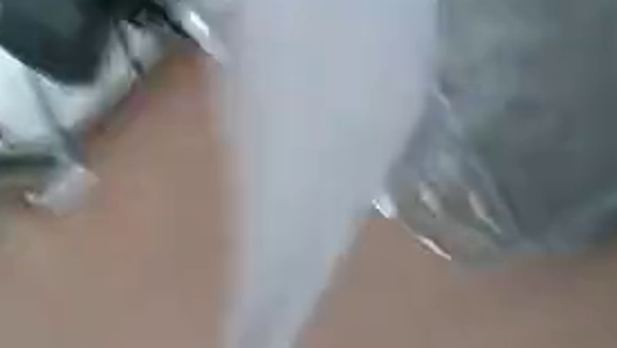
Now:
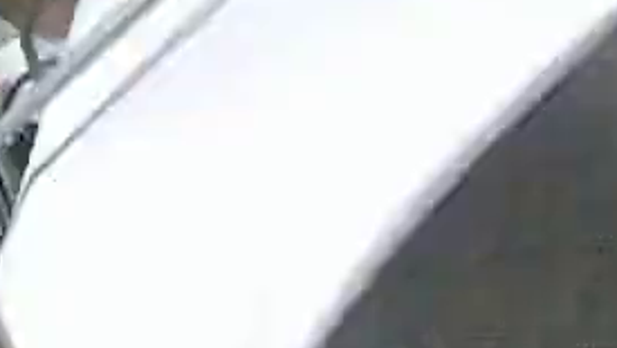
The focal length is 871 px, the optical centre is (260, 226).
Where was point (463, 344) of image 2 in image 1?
[605, 64]
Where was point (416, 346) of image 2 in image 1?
[565, 65]
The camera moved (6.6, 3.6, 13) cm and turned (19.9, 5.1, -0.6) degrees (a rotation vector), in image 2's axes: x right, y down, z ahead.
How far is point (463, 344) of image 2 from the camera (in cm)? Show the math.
Same point in image 1: (605, 64)
Lens distortion: small
Without the rotation = (605, 64) rotated by (-19.9, -5.1, 0.6) degrees = (517, 373)
Shift in x = 517 − 463 = 54 px
Pixels from centre = 517 − 260 = 257 px
Depth = (focal length × move right − pixels from centre × move ahead) / shift = (871 × 6.6 − 257 × 13) / 54 = (5748.6 − 3341) / 54 = 2407.6 / 54 = 44.6 cm
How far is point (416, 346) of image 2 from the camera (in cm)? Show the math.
Same point in image 1: (565, 65)
Lens distortion: small
Without the rotation = (565, 65) rotated by (-19.9, -5.1, 0.6) degrees = (479, 374)
Shift in x = 479 − 416 = 63 px
Pixels from centre = 479 − 260 = 219 px
Depth = (focal length × move right − pixels from centre × move ahead) / shift = (871 × 6.6 − 219 × 13) / 63 = (5748.6 − 2847) / 63 = 2901.6 / 63 = 46.1 cm
